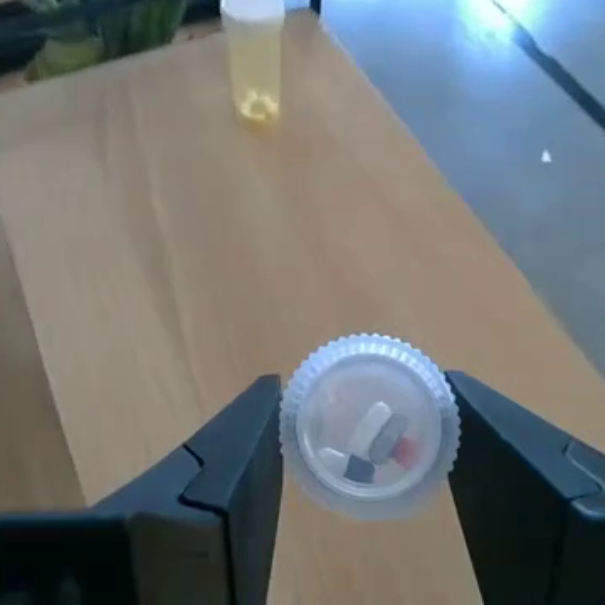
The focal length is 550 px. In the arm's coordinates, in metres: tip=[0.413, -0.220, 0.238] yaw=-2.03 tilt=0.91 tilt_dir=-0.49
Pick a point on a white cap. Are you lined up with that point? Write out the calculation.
White cap: pixel (367, 405)
Where the gripper would land if lowered vertically: (366, 396)
Gap right in the picture ≈ -0.003 m
Gap up in the picture ≈ -0.008 m
Picture right, in the arm's axes = (cos(yaw), sin(yaw)) = (cos(-2.03), sin(-2.03)) = (-0.443, -0.896)
Picture up, in the arm's axes = (-sin(yaw), cos(yaw)) = (0.896, -0.443)
Move = gap right · picture right + gap up · picture up = -0.003 · (-0.443, -0.896) + (-0.008) · (0.896, -0.443) = (-0.006, 0.006) m
New position = tip + move = (0.413, -0.220) + (-0.006, 0.006) = (0.407, -0.214) m
Distance to move = √((-0.006)² + 0.006²) = 0.008 m
Lined up (within 0.02 m)? 0.008 < 0.02, so yes
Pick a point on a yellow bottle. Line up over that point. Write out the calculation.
Yellow bottle: pixel (259, 41)
Where the gripper would land if lowered vertically: (366, 396)
Gap right in the picture ≈ -0.035 m
Gap up in the picture ≈ 0.189 m
Picture right, in the arm's axes = (cos(yaw), sin(yaw)) = (cos(-2.03), sin(-2.03)) = (-0.443, -0.896)
Picture up, in the arm's axes = (-sin(yaw), cos(yaw)) = (0.896, -0.443)
Move = gap right · picture right + gap up · picture up = -0.035 · (-0.443, -0.896) + 0.189 · (0.896, -0.443) = (0.185, -0.052) m
New position = tip + move = (0.413, -0.220) + (0.185, -0.052) = (0.598, -0.272) m
Distance to move = √(0.185² + (-0.052)²) = 0.192 m
Lined up to begin with (within 0.02 m)? 0.192 ≥ 0.02, so no
